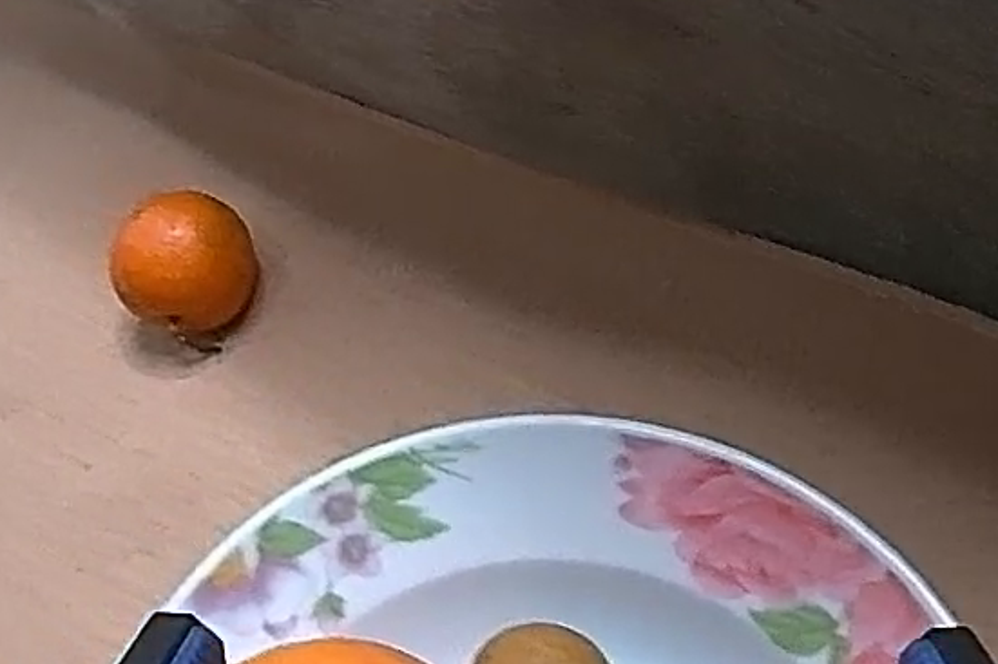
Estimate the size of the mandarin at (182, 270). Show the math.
Physical span ≈ 3.6 cm
Opposite edges: (153, 330), (219, 199)
Apparent span = √((219 - 153)² + (330 - 199)²) = 147 px
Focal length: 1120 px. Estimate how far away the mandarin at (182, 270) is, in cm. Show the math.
Depth = focal length · physical span / apparent span = 1120 · 3.6 / 147 = 27.4 cm
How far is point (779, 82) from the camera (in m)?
0.17
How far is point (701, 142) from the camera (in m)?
0.20
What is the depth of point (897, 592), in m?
0.17
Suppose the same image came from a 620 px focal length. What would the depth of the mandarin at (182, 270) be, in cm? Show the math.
Depth = focal length · physical span / apparent span = 620 · 3.6 / 147 = 15.2 cm
